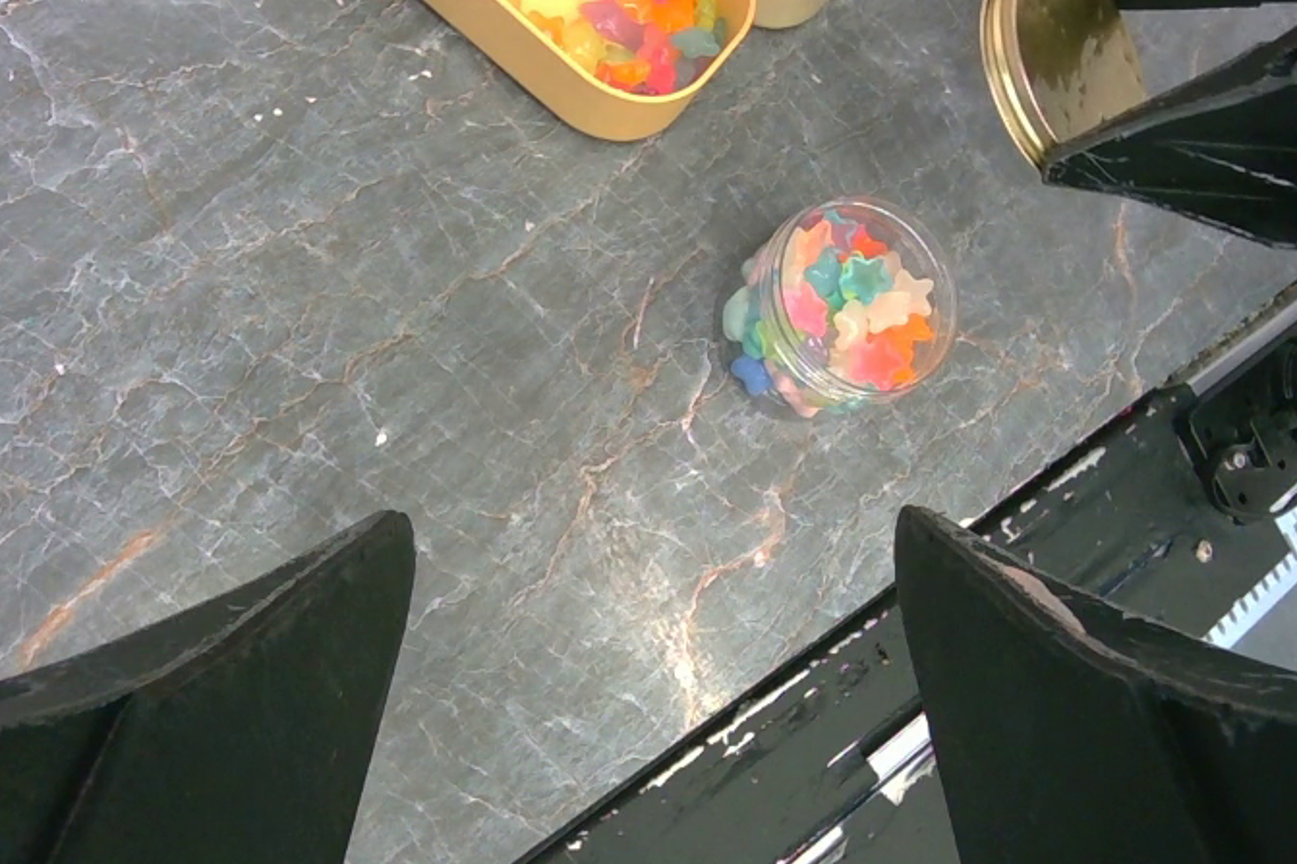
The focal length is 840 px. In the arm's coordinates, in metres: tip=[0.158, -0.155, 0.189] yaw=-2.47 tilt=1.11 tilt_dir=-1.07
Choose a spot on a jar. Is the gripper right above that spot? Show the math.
Jar: at (837, 316)
Where the gripper would land: (500, 562)
Gap right in the image: about 0.119 m
Gap up in the image: about 0.094 m
Image right, in the arm's axes = (cos(yaw), sin(yaw)) = (cos(-2.47), sin(-2.47)) = (-0.783, -0.622)
Image up, in the arm's axes = (-sin(yaw), cos(yaw)) = (0.622, -0.783)
Move = gap right * image right + gap up * image up = 0.119 * (-0.783, -0.622) + 0.094 * (0.622, -0.783) = (-0.035, -0.148) m
Goal = tip + move = (0.158, -0.155) + (-0.035, -0.148) = (0.123, -0.303) m
Length of the move = sqrt((-0.035)^2 + (-0.148)^2) = 0.152 m
Lined up (within 0.02 m)? 0.152 >= 0.02, so no
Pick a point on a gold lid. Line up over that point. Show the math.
Gold lid: at (1060, 53)
Where the gripper would land: (500, 562)
Gap right in the image: about 0.168 m
Gap up in the image: about 0.171 m
Image right, in the arm's axes = (cos(yaw), sin(yaw)) = (cos(-2.47), sin(-2.47)) = (-0.783, -0.622)
Image up, in the arm's axes = (-sin(yaw), cos(yaw)) = (0.622, -0.783)
Move = gap right * image right + gap up * image up = 0.168 * (-0.783, -0.622) + 0.171 * (0.622, -0.783) = (-0.025, -0.238) m
Goal = tip + move = (0.158, -0.155) + (-0.025, -0.238) = (0.133, -0.393) m
Length of the move = sqrt((-0.025)^2 + (-0.238)^2) = 0.239 m
Lined up to begin with (within 0.02 m)? 0.239 >= 0.02, so no
